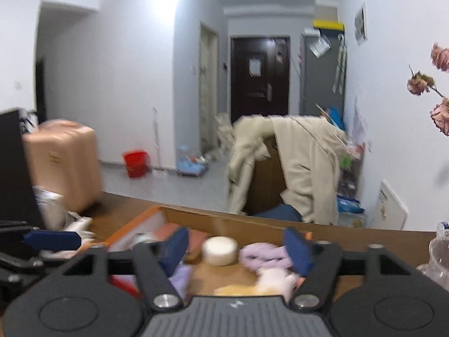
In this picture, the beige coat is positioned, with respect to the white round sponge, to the right.
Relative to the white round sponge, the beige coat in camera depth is farther.
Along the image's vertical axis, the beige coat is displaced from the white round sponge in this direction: up.
